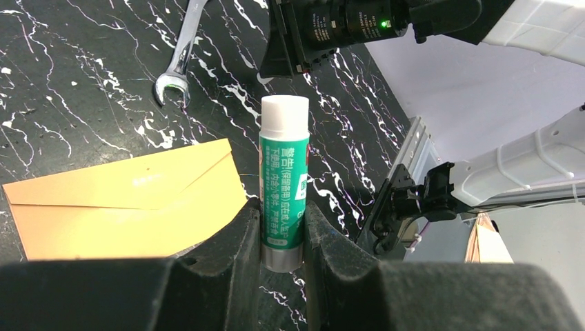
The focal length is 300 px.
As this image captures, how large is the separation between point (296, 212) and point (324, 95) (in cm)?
45.8

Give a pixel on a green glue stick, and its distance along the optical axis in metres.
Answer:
(283, 179), 0.112 metres

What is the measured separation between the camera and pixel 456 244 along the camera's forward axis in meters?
0.773

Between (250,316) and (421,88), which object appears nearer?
(250,316)

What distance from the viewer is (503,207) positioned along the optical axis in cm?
77.1

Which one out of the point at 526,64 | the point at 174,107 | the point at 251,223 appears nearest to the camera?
the point at 251,223

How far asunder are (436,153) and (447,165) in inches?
12.75

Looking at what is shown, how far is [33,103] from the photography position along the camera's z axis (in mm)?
268

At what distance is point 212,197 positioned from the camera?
1.172 ft

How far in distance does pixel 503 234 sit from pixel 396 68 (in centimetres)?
274.0

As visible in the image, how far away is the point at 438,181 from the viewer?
1.696 feet

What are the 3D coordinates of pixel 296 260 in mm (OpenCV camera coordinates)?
(4, 40, 129)

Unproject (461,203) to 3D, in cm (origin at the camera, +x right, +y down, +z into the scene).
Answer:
(29.1, 5.9, 49.4)

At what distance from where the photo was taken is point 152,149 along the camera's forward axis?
0.327m

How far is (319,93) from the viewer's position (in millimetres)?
541

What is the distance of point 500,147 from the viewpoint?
1.428ft

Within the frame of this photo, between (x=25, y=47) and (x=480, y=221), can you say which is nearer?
(x=25, y=47)

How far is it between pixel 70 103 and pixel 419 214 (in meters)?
0.558
